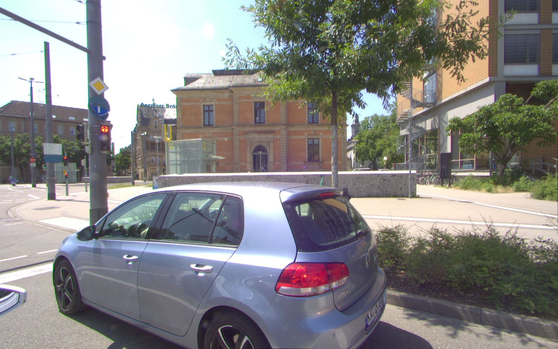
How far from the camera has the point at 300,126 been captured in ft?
108

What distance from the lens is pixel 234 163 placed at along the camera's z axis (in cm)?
3284

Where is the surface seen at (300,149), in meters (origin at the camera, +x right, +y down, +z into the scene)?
(2.43, -3.39, 33.25)

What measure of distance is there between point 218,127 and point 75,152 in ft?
188

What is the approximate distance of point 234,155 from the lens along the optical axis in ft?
108

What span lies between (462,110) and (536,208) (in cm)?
1658

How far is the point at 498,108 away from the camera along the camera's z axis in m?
19.0

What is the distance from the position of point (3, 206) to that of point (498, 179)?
98.2 ft

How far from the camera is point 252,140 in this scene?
107 feet

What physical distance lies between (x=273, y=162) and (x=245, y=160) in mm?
3242

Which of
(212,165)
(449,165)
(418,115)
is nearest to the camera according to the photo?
(449,165)

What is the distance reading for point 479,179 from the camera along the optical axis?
850 inches

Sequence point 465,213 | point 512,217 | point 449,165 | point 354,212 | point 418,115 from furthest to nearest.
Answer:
1. point 418,115
2. point 449,165
3. point 465,213
4. point 512,217
5. point 354,212

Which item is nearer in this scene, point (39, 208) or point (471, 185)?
point (39, 208)

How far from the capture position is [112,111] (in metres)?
9.30

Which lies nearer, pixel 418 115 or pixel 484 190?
pixel 484 190

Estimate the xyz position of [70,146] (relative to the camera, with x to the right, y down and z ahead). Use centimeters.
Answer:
(-5115, -786, 6985)

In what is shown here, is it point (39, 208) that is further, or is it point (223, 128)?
point (223, 128)

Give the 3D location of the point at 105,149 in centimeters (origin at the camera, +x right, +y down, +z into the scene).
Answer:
(-552, -94, 905)

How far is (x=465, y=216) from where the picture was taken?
28.6 feet

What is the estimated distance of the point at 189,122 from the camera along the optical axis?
3385 cm

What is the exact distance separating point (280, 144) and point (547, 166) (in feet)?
74.7

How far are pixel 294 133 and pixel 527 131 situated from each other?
2110 centimetres
